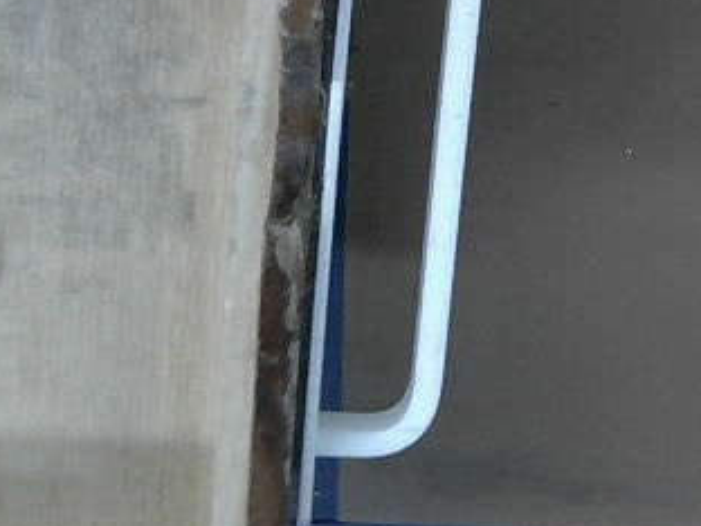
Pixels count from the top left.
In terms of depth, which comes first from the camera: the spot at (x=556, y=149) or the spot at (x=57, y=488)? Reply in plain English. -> Going with the spot at (x=57, y=488).
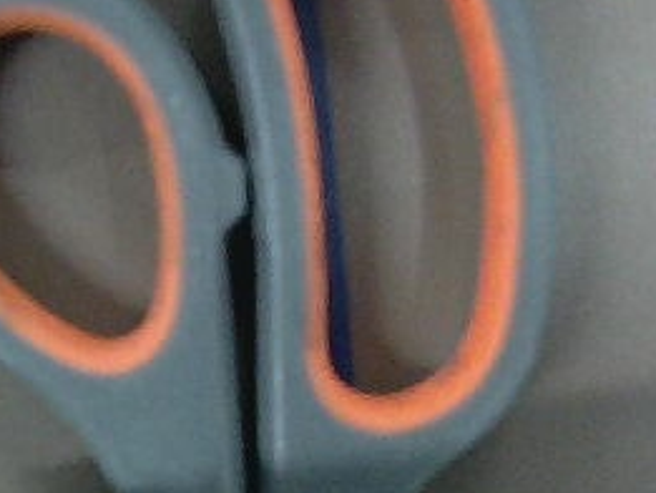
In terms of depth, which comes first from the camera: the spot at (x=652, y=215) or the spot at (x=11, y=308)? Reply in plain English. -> Going with the spot at (x=11, y=308).
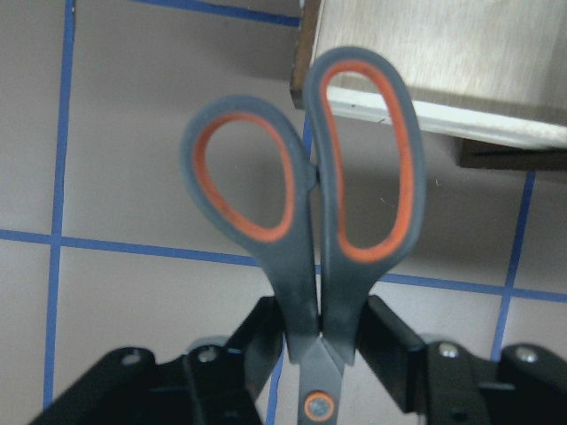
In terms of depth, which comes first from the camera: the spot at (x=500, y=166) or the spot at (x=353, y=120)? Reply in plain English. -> Going with the spot at (x=500, y=166).
